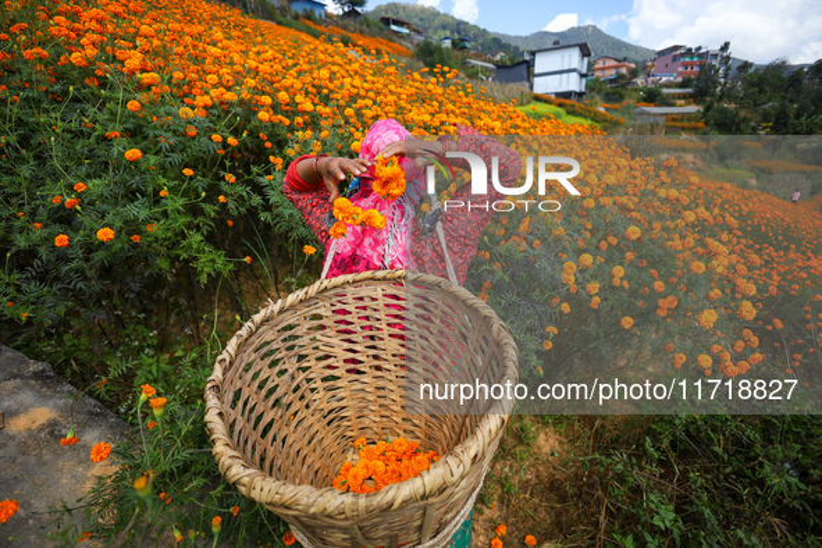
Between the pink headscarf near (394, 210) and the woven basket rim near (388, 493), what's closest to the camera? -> The woven basket rim, it seems.
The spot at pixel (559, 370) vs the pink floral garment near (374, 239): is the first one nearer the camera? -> No.
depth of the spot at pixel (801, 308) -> Looks like 1.3 meters.
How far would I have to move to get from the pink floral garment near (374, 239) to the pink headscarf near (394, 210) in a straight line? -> It comes to 0.1 meters.
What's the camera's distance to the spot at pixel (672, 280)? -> Approximately 1.3 meters.
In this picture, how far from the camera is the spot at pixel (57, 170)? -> Looks like 1.2 meters.
